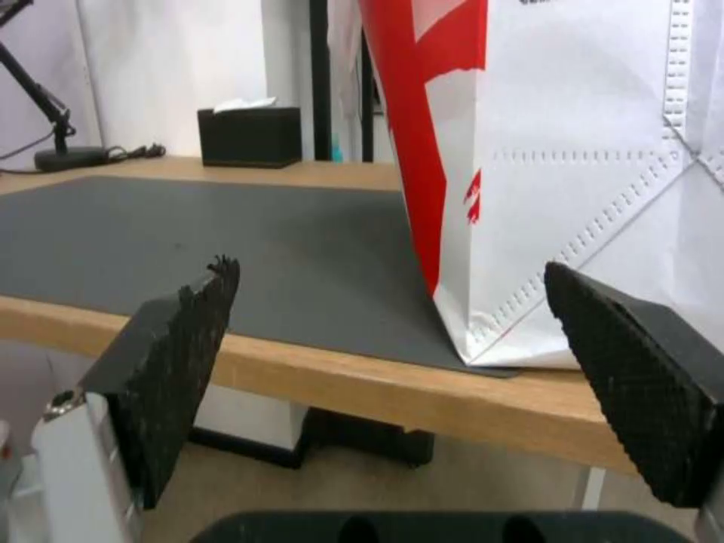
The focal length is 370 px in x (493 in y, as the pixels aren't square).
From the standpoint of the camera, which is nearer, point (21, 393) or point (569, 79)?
point (569, 79)

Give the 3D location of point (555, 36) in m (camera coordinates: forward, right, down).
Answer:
(0.199, 0.106, -0.097)

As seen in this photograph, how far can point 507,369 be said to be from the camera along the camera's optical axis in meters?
0.26

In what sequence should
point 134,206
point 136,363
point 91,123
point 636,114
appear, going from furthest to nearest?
point 91,123
point 134,206
point 636,114
point 136,363

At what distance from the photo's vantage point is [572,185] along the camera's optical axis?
0.21 meters

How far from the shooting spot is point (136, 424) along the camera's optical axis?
0.07m

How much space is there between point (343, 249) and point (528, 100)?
0.25 m

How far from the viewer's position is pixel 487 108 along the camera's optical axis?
21.4cm

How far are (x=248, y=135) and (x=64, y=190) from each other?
1.144 feet

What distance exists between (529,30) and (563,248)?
9.8 cm

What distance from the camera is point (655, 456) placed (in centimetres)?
8.0

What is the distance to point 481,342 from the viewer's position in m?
0.25

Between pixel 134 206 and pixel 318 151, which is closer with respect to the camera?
pixel 134 206

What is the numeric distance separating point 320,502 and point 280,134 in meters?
0.81

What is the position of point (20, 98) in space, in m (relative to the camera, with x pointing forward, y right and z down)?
(1.038, -0.972, -0.372)

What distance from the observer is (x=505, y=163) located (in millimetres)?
219

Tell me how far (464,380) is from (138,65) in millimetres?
1093

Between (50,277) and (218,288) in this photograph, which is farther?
(50,277)

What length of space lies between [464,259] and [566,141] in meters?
0.08

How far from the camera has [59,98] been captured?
1010mm

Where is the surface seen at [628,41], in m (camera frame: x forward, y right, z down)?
(0.193, 0.142, -0.092)

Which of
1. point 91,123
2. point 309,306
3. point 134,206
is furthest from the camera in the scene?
point 91,123

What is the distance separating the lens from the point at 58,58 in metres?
0.99
